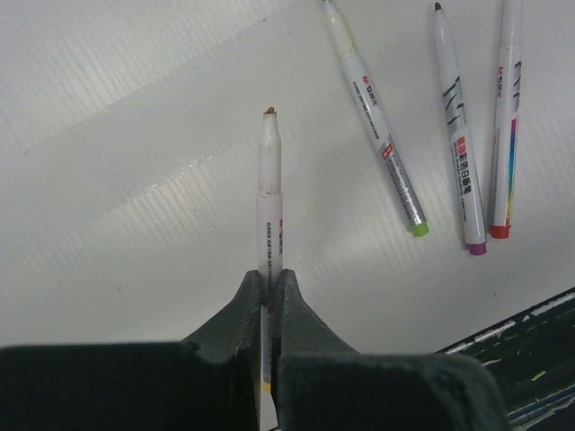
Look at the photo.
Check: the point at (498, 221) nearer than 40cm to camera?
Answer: Yes.
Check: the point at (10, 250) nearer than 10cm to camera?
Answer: No.
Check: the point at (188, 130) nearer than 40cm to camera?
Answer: Yes.
